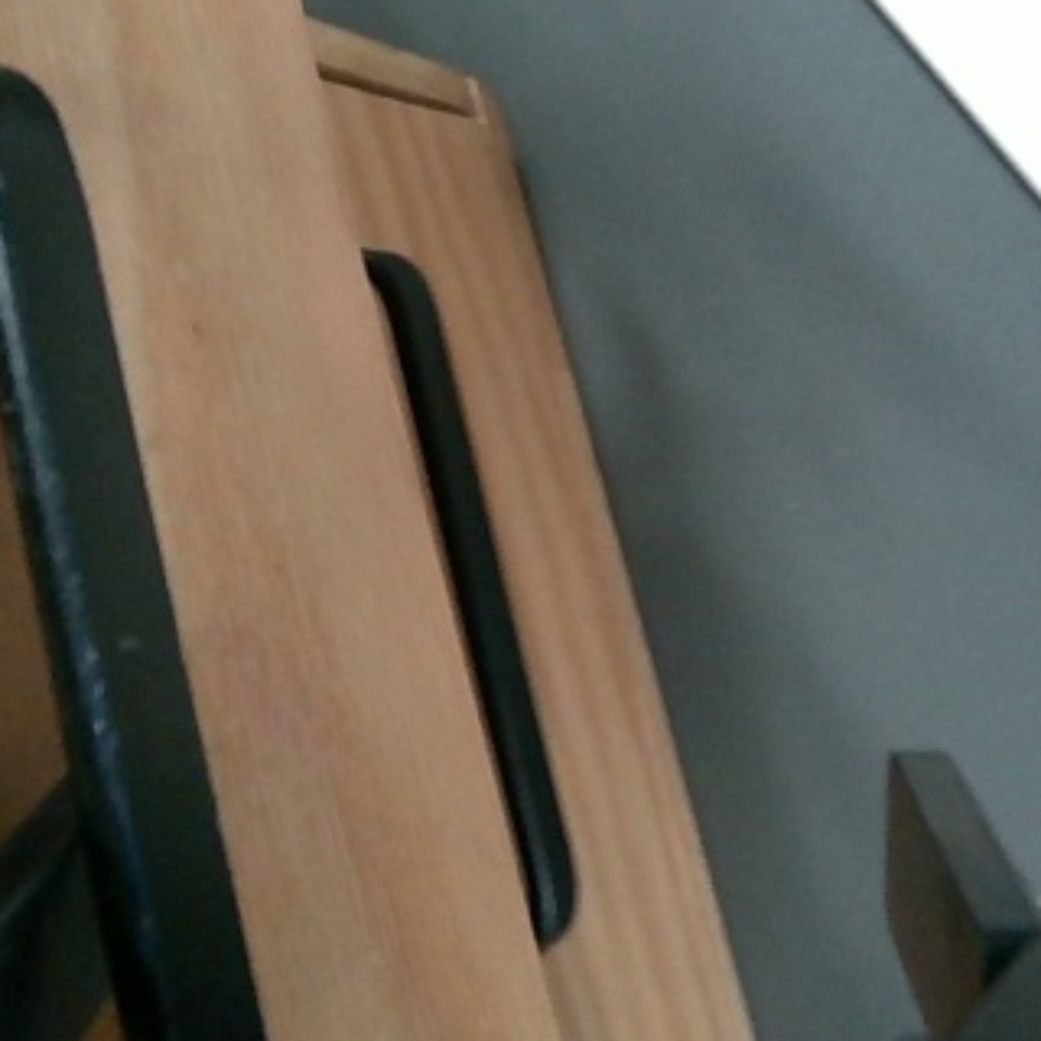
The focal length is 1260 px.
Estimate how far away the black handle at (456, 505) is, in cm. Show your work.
Real size ≈ 15.9 cm
Edge pixels: (394, 255), (564, 931)
Apparent size = sqrt((564 - 394)^2 + (931 - 255)^2) = 697 px
Distance = focal length * real size / apparent size = 1260 * 15.9 / 697 = 28.7 cm
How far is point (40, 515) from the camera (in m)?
0.124
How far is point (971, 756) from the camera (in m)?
0.364
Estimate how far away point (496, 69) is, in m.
0.437
